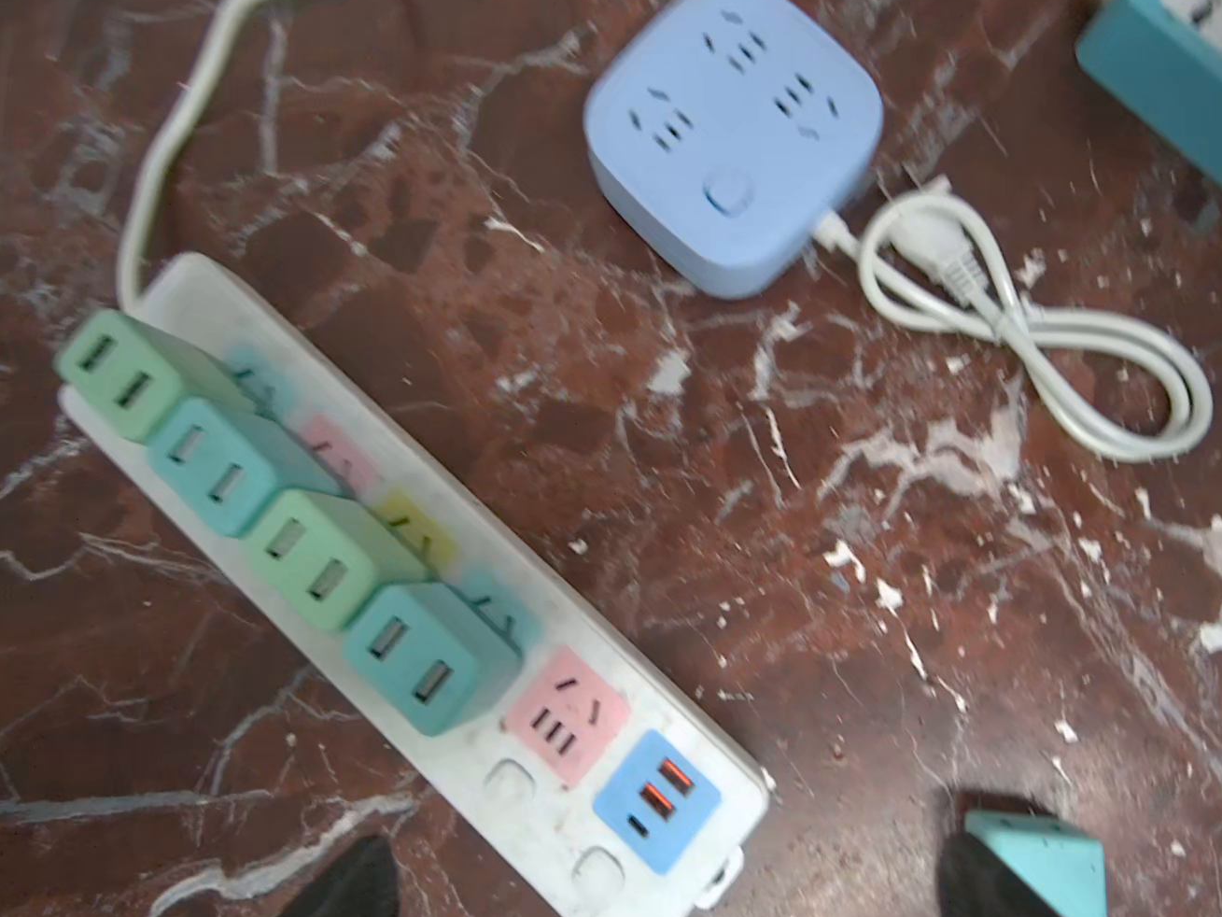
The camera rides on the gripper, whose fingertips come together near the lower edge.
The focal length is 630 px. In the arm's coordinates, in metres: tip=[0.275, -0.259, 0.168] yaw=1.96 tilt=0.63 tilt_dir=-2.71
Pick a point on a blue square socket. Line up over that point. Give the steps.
Blue square socket: pixel (662, 799)
Spot straight below the gripper: (673, 732)
Gap right in the picture ≈ -0.005 m
Gap up in the picture ≈ -0.022 m
Picture right, in the arm's axes = (cos(yaw), sin(yaw)) = (cos(1.96), sin(1.96)) = (-0.379, 0.925)
Picture up, in the arm's axes = (-sin(yaw), cos(yaw)) = (-0.925, -0.379)
Move = gap right * picture right + gap up * picture up = -0.005 * (-0.379, 0.925) + (-0.022) * (-0.925, -0.379) = (0.022, 0.004) m
New position = tip + move = (0.275, -0.259) + (0.022, 0.004) = (0.297, -0.255) m
Length of the move = sqrt(0.022^2 + 0.004^2) = 0.022 m
Lined up already (within 0.02 m)? 0.022 >= 0.02, so no
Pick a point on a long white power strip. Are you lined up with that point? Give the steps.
Long white power strip: pixel (550, 823)
Spot straight below the gripper: (673, 732)
Gap right in the picture ≈ -0.044 m
Gap up in the picture ≈ -0.028 m
Picture right, in the arm's axes = (cos(yaw), sin(yaw)) = (cos(1.96), sin(1.96)) = (-0.379, 0.925)
Picture up, in the arm's axes = (-sin(yaw), cos(yaw)) = (-0.925, -0.379)
Move = gap right * picture right + gap up * picture up = -0.044 * (-0.379, 0.925) + (-0.028) * (-0.925, -0.379) = (0.043, -0.030) m
New position = tip + move = (0.275, -0.259) + (0.043, -0.030) = (0.318, -0.289) m
Length of the move = sqrt(0.043^2 + (-0.030)^2) = 0.052 m
Lined up (within 0.02 m)? 0.052 >= 0.02, so no
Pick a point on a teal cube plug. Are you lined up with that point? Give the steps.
Teal cube plug: pixel (1047, 850)
Spot straight below the gripper: (673, 732)
Gap right in the picture ≈ 0.129 m
Gap up in the picture ≈ -0.037 m
Picture right, in the arm's axes = (cos(yaw), sin(yaw)) = (cos(1.96), sin(1.96)) = (-0.379, 0.925)
Picture up, in the arm's axes = (-sin(yaw), cos(yaw)) = (-0.925, -0.379)
Move = gap right * picture right + gap up * picture up = 0.129 * (-0.379, 0.925) + (-0.037) * (-0.925, -0.379) = (-0.015, 0.133) m
New position = tip + move = (0.275, -0.259) + (-0.015, 0.133) = (0.260, -0.126) m
Length of the move = sqrt((-0.015)^2 + 0.133^2) = 0.134 m
Lined up (within 0.02 m)? 0.134 >= 0.02, so no
